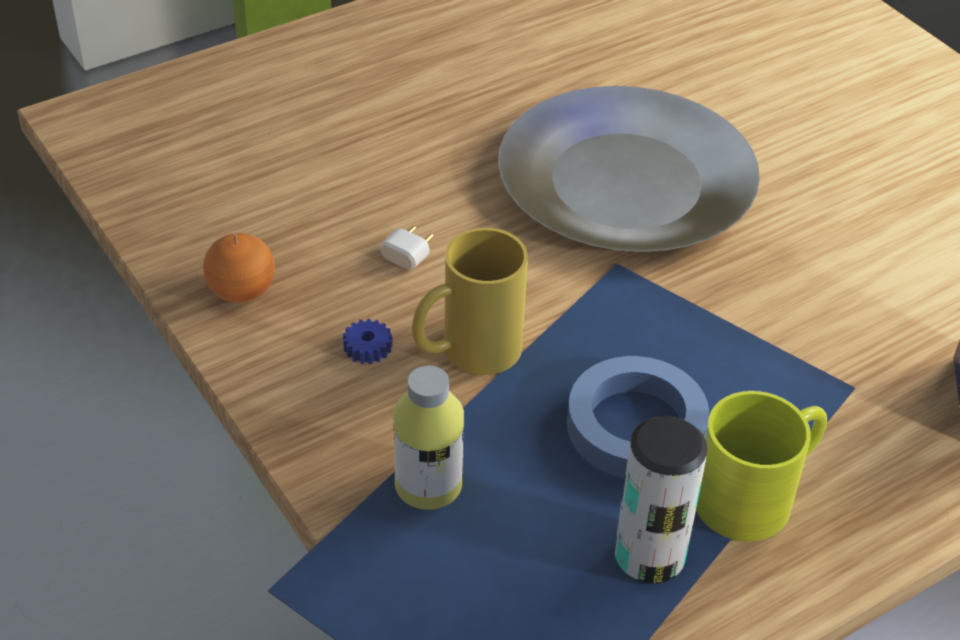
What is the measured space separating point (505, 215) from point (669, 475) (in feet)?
1.47

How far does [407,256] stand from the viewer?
1.33m

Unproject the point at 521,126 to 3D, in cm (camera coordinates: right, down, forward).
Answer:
(4.0, -18.9, 146.7)

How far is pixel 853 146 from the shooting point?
1.49 m

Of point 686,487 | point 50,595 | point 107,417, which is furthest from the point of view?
point 107,417

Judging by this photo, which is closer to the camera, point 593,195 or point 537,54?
point 593,195

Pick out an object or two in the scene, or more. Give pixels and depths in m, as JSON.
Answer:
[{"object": "plate", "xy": [629, 168], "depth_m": 1.453}, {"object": "plug", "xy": [405, 248], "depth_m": 1.337}]

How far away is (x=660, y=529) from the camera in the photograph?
3.486ft

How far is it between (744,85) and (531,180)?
286mm

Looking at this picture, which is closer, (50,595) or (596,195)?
(596,195)

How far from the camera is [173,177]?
1.43m

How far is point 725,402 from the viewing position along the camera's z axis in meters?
1.13

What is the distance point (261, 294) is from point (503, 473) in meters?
0.28

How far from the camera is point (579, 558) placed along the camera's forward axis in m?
1.13

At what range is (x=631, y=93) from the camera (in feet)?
4.95

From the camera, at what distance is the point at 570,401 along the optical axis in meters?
1.21

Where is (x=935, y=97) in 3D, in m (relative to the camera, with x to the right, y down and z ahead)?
(0.470, -0.230, 1.553)

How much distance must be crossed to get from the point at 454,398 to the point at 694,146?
0.48 meters
